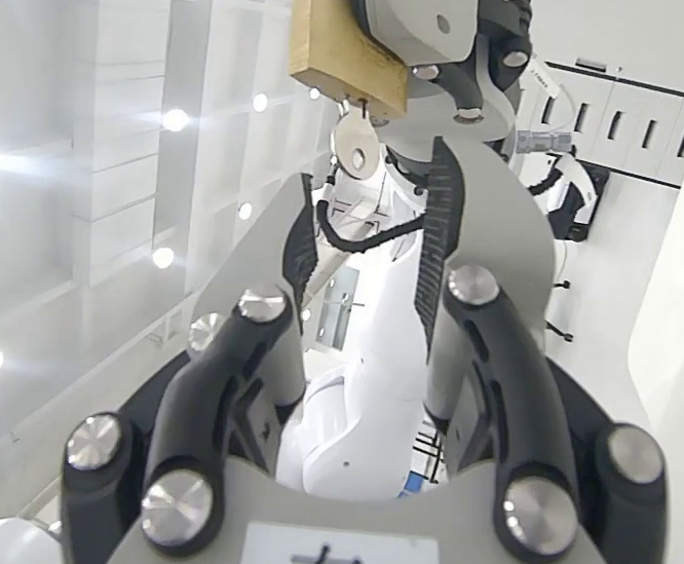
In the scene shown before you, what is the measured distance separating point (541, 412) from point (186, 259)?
5.089 meters

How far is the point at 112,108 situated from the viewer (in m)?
3.507

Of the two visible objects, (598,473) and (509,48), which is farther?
(509,48)

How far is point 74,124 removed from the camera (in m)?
3.444

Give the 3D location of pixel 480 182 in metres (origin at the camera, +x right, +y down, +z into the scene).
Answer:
(0.030, -0.021, 0.105)

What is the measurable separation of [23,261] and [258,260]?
4157 millimetres

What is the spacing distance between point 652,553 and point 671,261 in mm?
507

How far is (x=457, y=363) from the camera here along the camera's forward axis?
0.285 feet

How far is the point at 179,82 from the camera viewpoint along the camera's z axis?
404.0 centimetres

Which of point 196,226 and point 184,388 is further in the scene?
point 196,226

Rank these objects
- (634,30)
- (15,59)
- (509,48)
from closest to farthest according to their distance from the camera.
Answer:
(509,48), (634,30), (15,59)

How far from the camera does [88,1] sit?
3.068m

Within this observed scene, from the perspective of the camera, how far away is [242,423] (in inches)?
3.18

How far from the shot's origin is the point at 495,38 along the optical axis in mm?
150

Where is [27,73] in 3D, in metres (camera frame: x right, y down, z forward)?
(-2.105, -1.361, 3.008)

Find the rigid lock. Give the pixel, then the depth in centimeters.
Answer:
[347,33], 11.2 centimeters

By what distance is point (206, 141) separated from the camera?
4.519 m

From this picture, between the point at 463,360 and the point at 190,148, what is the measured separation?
4646mm
